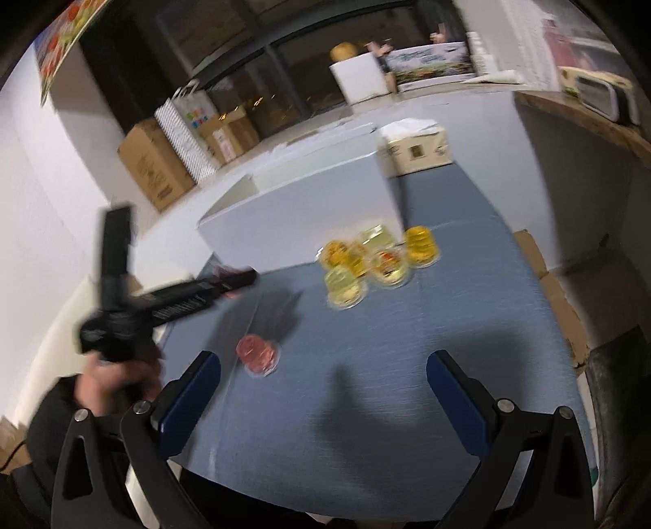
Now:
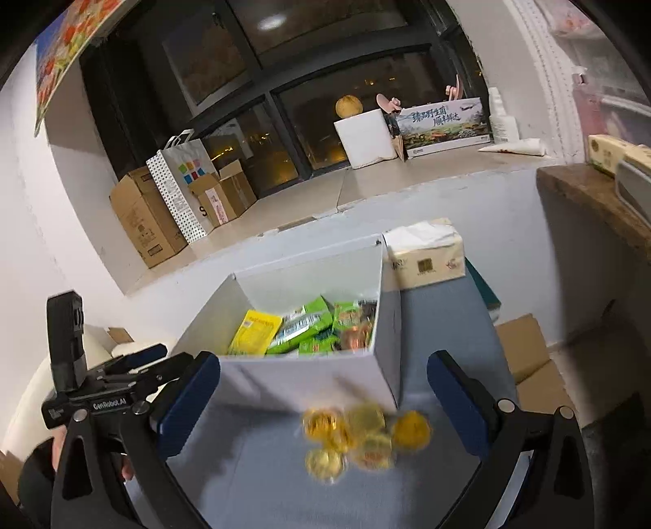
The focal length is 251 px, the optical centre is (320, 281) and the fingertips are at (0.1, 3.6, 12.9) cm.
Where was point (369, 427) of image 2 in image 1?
[381, 244]
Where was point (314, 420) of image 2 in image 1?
[330, 249]
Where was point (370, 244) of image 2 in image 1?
[368, 131]
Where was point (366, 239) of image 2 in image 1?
[365, 127]
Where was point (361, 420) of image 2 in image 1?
[373, 238]
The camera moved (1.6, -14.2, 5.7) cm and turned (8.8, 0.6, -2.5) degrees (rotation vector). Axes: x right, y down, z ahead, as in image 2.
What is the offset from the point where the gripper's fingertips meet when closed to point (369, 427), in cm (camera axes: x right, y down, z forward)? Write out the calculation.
In image 1: (381, 244)
Lens distortion: too large to triangulate
Depth ≈ 21.2 cm
Right of the camera ≈ 4.7 cm
Down from the camera ≈ 14.2 cm
Offset = (right, down, depth) - fingertips = (4.7, 14.2, 21.2) - (0.1, 3.6, 12.9) = (4.6, 10.6, 8.3) cm
Would closing now pinch that exact spot? no
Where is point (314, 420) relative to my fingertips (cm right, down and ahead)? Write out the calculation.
In image 1: (330, 249)
Lens distortion: too large to triangulate
Depth ≈ 24.1 cm
Right of the camera ≈ -0.7 cm
Down from the camera ≈ 14.9 cm
Offset = (right, down, depth) - fingertips = (-0.7, 14.9, 24.1) - (0.1, 3.6, 12.9) = (-0.8, 11.3, 11.2) cm
Would closing now pinch that exact spot? no
